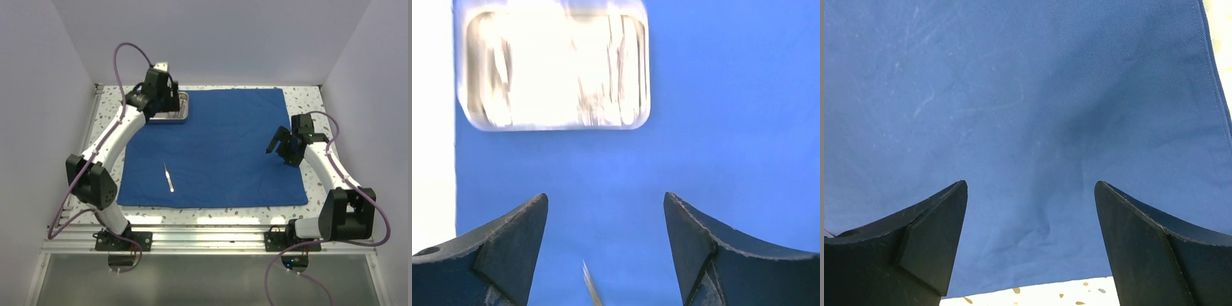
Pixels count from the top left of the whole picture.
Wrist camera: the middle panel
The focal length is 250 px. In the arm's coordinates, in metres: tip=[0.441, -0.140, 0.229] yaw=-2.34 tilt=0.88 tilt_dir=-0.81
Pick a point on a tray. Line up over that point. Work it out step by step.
Tray: pixel (551, 71)
Going straight down, the gripper lands at: (604, 177)
Gap right in the picture ~ -0.079 m
Gap up in the picture ~ 0.158 m
Picture right, in the arm's axes = (cos(yaw), sin(yaw)) = (cos(-2.34), sin(-2.34)) = (-0.696, -0.718)
Picture up, in the arm's axes = (-sin(yaw), cos(yaw)) = (0.718, -0.696)
Move = gap right * picture right + gap up * picture up = -0.079 * (-0.696, -0.718) + 0.158 * (0.718, -0.696) = (0.168, -0.053) m
Target = tip + move = (0.441, -0.140) + (0.168, -0.053) = (0.609, -0.193) m
Length of the move = sqrt(0.168**2 + (-0.053)**2) = 0.176 m
Lined up before the move (within 0.02 m)? 0.176 >= 0.02, so no
